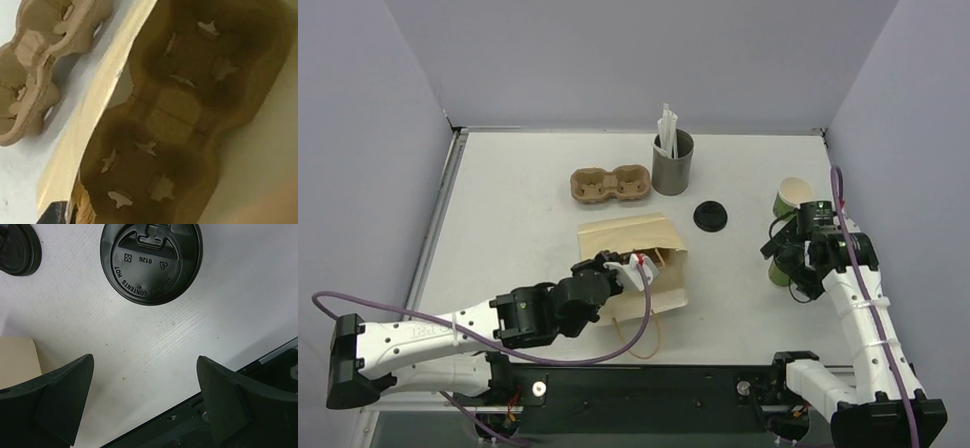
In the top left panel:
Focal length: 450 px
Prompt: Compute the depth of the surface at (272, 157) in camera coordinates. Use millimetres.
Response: Roughly 328 millimetres.

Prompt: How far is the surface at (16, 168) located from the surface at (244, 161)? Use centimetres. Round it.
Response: Around 28 centimetres, point to point.

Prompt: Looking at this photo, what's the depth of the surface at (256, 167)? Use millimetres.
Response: Somewhere near 333 millimetres.

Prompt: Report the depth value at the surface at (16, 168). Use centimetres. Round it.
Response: I'd say 51 centimetres.

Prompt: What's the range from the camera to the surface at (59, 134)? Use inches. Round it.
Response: Its depth is about 19 inches.

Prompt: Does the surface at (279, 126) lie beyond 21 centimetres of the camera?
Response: yep

